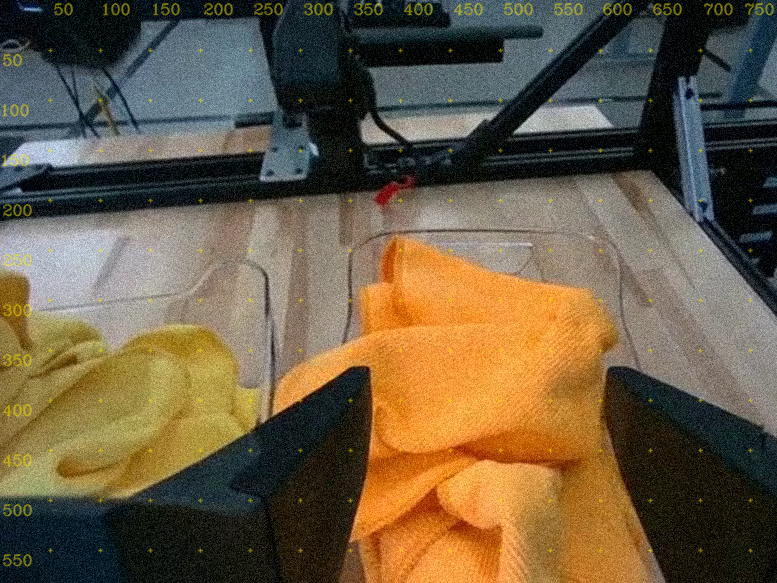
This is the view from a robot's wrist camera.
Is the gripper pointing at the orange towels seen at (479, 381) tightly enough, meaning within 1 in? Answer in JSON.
{"value": false}
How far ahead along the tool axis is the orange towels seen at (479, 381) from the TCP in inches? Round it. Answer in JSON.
{"value_in": 5}
